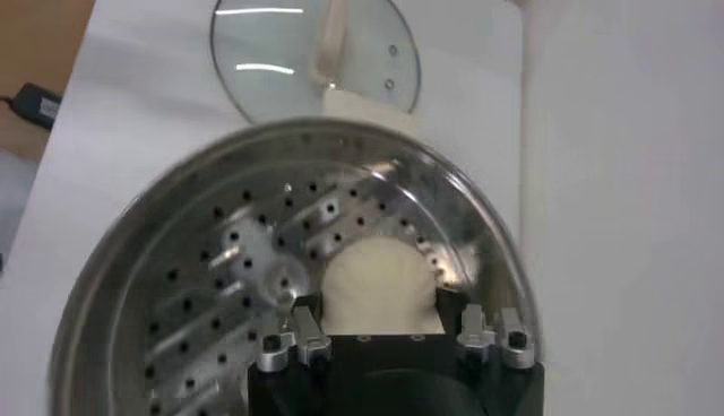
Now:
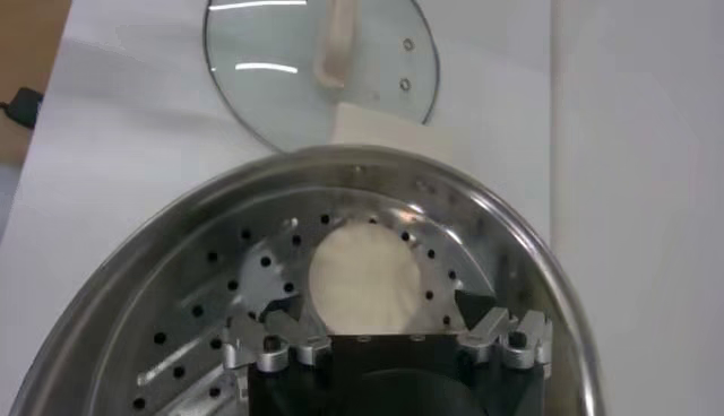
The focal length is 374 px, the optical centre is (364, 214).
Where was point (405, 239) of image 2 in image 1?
[382, 209]
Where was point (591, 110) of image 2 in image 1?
[555, 113]
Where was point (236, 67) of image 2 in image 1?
[238, 67]
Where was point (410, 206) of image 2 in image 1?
[389, 181]
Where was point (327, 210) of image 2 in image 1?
[315, 180]
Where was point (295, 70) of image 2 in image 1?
[292, 71]
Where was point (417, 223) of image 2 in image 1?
[395, 197]
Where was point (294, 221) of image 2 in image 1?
[287, 187]
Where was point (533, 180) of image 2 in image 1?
[504, 175]
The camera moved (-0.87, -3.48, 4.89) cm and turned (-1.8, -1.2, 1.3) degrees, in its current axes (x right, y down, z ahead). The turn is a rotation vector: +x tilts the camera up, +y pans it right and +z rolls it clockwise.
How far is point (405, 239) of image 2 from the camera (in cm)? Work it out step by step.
Same point in image 1: (382, 209)
Lens distortion: small
Without the rotation = (382, 209) rotated by (1.8, 1.2, -1.3) degrees = (390, 197)
Parallax in y = 197 - 239 = -42 px
Pixels from centre = 197 - 214 = -17 px
Depth = (focal length * move down - pixels from centre * move ahead) / parallax = (374 * (-3.48) - (-17) * 4.89) / (-42) = (-1301.52 - (-83.13)) / (-42) = -1218.39 / (-42) = 29.0 cm
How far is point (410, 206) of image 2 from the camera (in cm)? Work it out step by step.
Same point in image 1: (389, 181)
Lens distortion: small
Without the rotation = (389, 181) rotated by (1.8, 1.2, -1.3) degrees = (396, 168)
Parallax in y = 168 - 206 = -38 px
Pixels from centre = 168 - 214 = -46 px
Depth = (focal length * move down - pixels from centre * move ahead) / parallax = (374 * (-3.48) - (-46) * 4.89) / (-38) = (-1301.52 - (-224.94)) / (-38) = -1076.58 / (-38) = 28.3 cm
